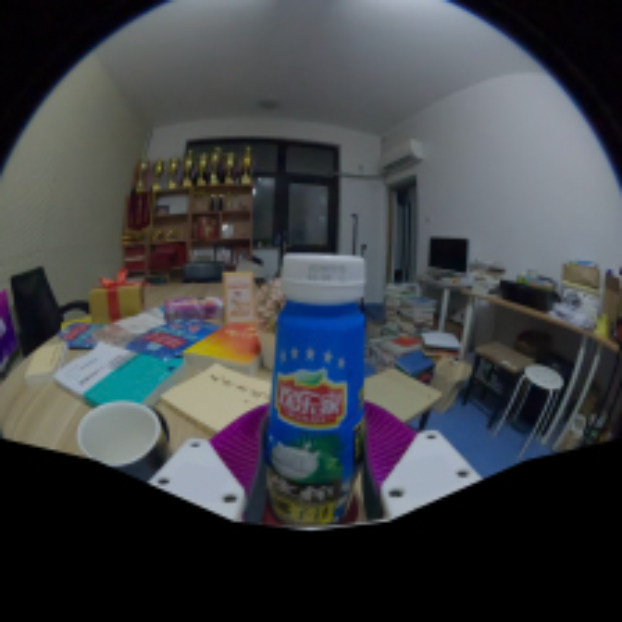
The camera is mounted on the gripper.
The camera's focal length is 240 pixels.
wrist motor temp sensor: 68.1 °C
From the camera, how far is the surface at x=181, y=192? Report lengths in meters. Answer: 2.59
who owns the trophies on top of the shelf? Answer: Can't tell from the photo who owns them.
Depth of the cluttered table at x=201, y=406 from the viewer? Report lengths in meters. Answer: 0.26
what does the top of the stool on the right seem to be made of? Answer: plastic, by the look of it
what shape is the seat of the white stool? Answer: The stool's seat is round.
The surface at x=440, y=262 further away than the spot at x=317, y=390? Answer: Yes.
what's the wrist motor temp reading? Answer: The wrist motor temp reads 68.1 °C.
